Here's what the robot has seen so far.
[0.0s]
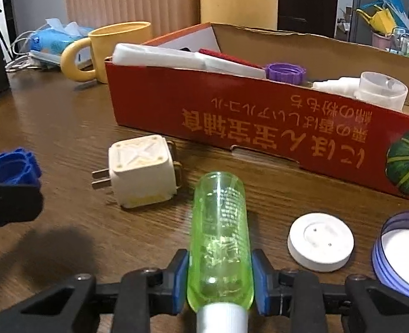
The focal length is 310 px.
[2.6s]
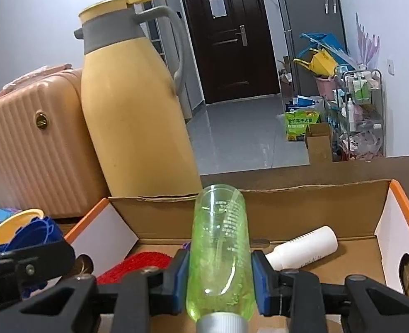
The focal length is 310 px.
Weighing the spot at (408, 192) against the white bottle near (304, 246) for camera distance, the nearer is the white bottle near (304, 246).
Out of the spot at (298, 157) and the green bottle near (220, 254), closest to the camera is the green bottle near (220, 254).
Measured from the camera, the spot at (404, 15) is 106 centimeters away.
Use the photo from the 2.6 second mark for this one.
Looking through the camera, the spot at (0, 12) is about 254 centimeters away.
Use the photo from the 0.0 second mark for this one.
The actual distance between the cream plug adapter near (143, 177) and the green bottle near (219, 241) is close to 9 centimeters.
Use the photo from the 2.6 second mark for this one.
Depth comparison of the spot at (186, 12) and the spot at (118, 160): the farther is the spot at (186, 12).
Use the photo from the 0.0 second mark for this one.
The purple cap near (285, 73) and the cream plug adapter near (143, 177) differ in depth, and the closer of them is the cream plug adapter.
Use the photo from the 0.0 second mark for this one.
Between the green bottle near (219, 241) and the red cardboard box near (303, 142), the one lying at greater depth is the red cardboard box.
